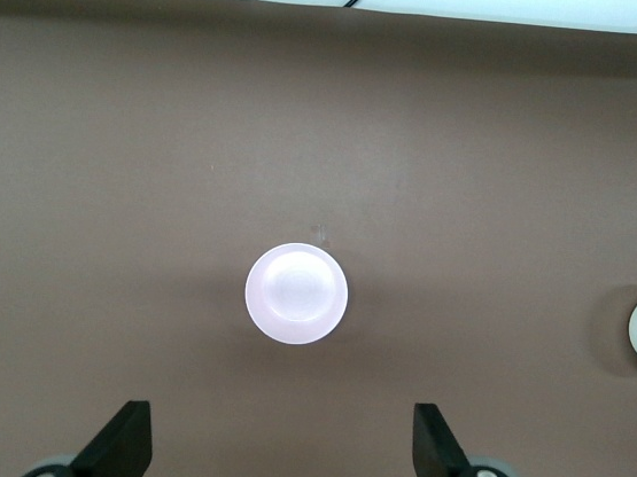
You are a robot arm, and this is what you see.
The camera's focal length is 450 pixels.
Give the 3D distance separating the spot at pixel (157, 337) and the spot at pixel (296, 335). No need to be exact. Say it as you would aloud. Eighteen centimetres.
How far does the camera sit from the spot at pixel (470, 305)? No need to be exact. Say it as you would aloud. Fifty-six centimetres.
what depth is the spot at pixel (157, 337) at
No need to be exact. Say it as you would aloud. Fifty-seven centimetres.
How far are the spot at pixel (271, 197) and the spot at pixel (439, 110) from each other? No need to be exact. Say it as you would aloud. Twenty-three centimetres.
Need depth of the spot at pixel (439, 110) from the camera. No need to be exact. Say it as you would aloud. Fifty-five centimetres.
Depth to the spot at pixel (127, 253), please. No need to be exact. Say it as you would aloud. Fifty-six centimetres.
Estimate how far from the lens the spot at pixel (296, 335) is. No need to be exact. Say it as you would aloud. Fifty-four centimetres.
